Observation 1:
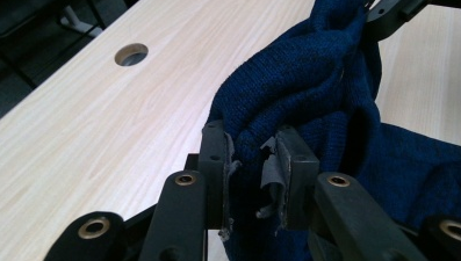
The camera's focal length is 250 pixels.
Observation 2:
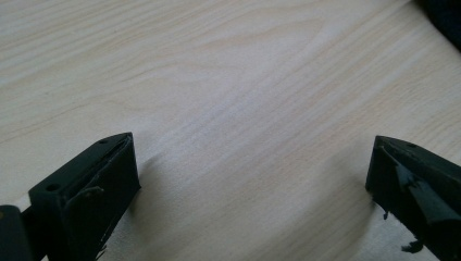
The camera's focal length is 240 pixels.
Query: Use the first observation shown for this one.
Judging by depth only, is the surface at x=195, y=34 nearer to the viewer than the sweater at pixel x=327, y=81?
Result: no
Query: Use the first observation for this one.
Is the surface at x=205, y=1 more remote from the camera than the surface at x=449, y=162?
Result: yes
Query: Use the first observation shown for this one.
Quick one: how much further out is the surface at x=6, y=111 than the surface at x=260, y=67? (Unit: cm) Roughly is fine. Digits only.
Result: 110
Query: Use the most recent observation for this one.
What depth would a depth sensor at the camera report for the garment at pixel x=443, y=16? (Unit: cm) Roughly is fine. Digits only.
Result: 14
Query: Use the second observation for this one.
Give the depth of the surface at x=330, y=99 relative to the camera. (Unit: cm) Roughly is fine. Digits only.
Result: 12
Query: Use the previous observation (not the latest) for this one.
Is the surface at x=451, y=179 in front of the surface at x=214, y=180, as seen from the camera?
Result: no
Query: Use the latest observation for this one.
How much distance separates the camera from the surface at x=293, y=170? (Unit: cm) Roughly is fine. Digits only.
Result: 10
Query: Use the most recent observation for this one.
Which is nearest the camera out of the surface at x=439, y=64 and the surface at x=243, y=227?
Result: surface at x=243, y=227
